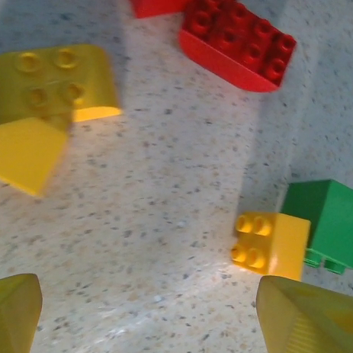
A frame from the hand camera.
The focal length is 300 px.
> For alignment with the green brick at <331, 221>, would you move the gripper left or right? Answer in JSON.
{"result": "right"}
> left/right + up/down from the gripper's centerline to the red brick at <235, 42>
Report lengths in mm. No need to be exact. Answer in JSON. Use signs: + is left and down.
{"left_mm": -45, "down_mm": -68}
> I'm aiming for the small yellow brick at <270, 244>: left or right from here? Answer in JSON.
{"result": "right"}
